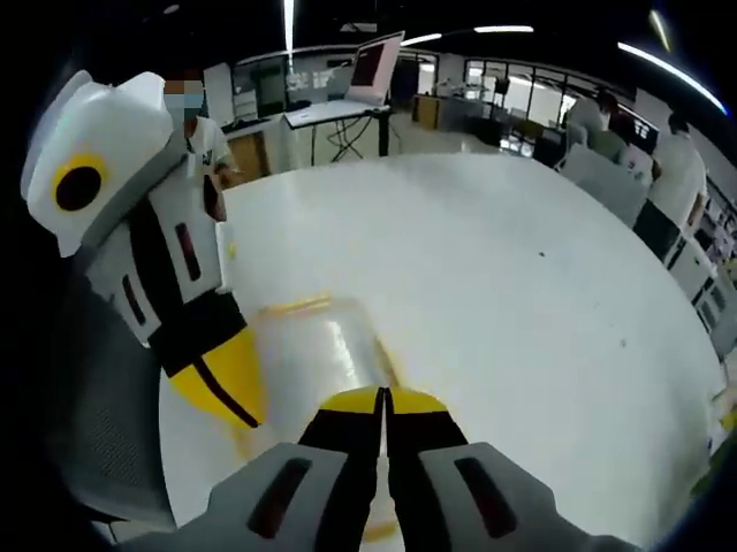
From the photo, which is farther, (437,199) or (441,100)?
(441,100)

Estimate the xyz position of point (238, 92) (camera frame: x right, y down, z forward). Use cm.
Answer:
(-284.3, -386.8, 328.1)

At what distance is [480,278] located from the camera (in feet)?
1.006

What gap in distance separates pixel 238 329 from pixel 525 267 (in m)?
0.371

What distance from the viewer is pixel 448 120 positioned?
12.045ft

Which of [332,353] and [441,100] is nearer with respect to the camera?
[332,353]

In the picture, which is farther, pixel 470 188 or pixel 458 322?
pixel 470 188

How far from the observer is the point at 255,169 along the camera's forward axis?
67.78 inches

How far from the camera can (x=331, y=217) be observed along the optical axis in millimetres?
407

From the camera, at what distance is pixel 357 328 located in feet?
0.838

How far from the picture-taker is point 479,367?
221 mm

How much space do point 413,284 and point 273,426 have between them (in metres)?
0.224

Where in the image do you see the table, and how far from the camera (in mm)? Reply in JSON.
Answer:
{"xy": [518, 288], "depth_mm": 295}

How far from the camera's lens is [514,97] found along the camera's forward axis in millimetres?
3173

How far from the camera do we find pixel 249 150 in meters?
1.594

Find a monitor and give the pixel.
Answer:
(374,63)

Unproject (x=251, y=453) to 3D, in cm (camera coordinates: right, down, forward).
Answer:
(-11.3, 15.6, 15.7)

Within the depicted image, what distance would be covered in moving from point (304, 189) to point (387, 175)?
0.640 feet

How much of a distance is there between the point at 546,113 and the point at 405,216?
5.022 meters
